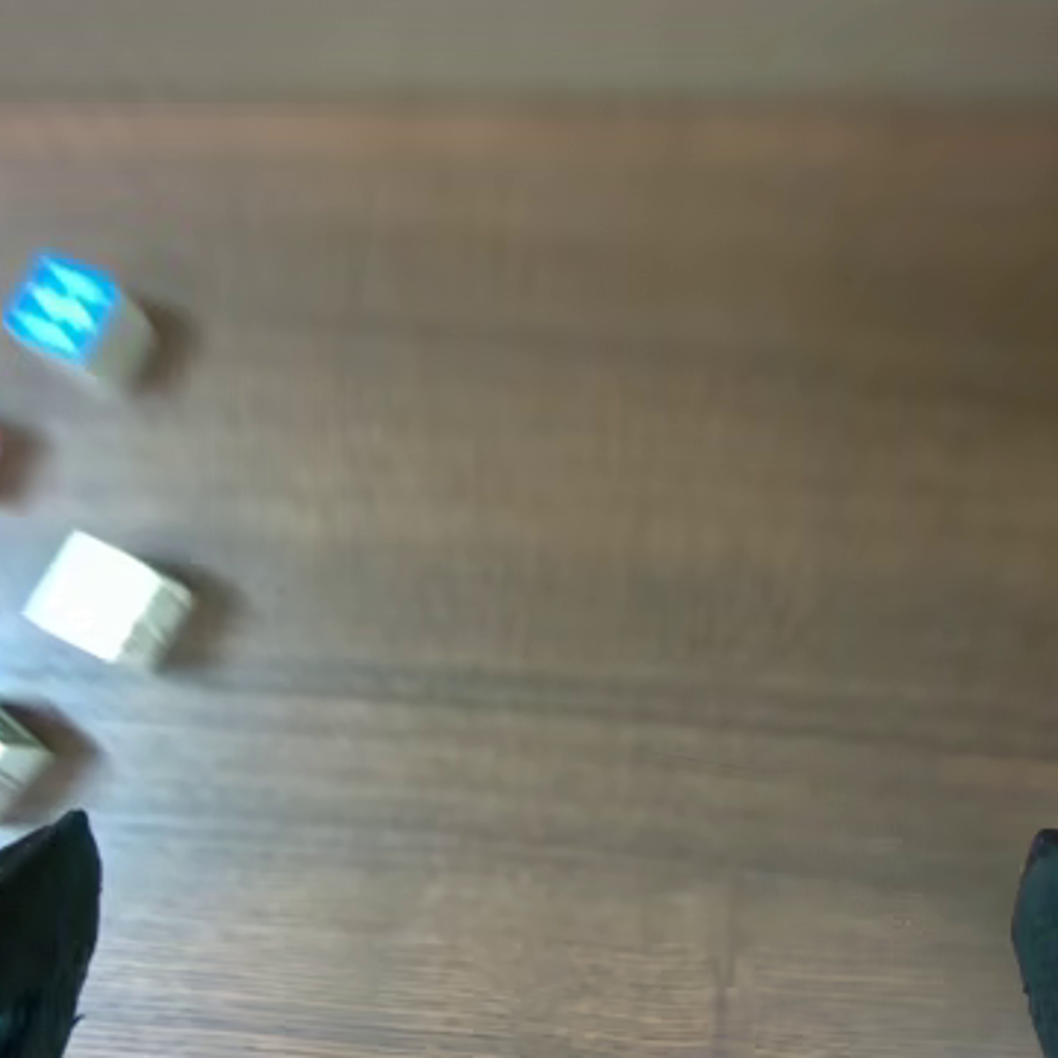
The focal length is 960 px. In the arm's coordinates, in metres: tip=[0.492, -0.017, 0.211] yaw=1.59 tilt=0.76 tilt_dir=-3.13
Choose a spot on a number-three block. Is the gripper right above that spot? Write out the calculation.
Number-three block: pixel (74, 318)
Spot straight below the gripper: (556, 860)
Offset right in the picture ≈ -0.165 m
Offset up in the picture ≈ 0.172 m
Picture right, in the arm's axes = (cos(yaw), sin(yaw)) = (cos(1.59), sin(1.59)) = (-0.019, 1.000)
Picture up, in the arm's axes = (-sin(yaw), cos(yaw)) = (-1.000, -0.019)
Move = offset right × picture right + offset up × picture up = -0.165 × (-0.019, 1.000) + 0.172 × (-1.000, -0.019) = (-0.169, -0.168) m
Goal = tip + move = (0.492, -0.017) + (-0.169, -0.168) = (0.323, -0.185) m
Length of the move = √((-0.169)² + (-0.168)²) = 0.238 m
Lined up (within 0.02 m)? 0.238 ≥ 0.02, so no
